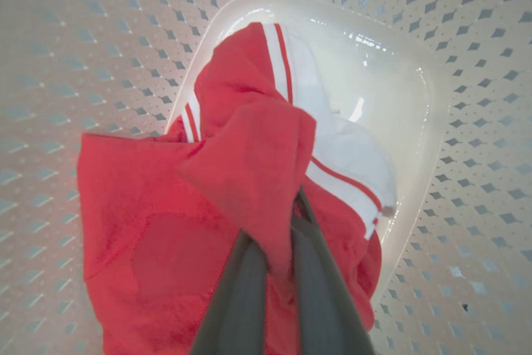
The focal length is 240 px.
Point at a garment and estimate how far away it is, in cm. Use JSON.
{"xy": [150, 246], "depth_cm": 15.5}
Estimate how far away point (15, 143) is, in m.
0.10
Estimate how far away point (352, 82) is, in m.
0.17
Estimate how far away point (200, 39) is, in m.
0.17
